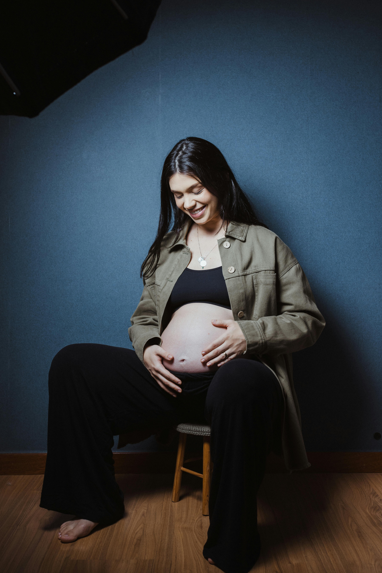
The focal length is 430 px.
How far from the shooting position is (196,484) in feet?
6.38

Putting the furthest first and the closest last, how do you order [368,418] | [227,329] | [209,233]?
[368,418] → [209,233] → [227,329]

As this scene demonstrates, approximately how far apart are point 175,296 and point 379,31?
161 cm

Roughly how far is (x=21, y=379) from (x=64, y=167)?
1.06m

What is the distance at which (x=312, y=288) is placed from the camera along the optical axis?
208 cm

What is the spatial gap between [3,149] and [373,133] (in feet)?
5.84

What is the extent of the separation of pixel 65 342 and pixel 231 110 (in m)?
1.38

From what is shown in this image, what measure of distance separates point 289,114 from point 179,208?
73 centimetres

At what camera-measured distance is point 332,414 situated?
2.10 m

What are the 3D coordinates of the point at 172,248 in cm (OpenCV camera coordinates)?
(-8, -16, 182)

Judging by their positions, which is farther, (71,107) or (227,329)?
(71,107)

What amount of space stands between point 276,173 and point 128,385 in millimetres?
1205

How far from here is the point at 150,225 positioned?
6.80 feet

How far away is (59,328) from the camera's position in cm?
211

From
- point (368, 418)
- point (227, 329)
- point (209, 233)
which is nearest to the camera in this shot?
point (227, 329)

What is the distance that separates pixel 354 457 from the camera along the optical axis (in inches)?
82.0

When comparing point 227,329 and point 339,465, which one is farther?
point 339,465

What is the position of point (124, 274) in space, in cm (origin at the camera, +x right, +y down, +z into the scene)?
(-32, -6, 208)

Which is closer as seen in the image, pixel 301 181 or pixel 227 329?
pixel 227 329

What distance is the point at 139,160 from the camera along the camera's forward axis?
2.06 m

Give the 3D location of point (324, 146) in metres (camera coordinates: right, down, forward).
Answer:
(0.64, -0.67, 2.04)

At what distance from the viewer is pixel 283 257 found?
5.44ft

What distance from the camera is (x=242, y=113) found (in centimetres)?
203
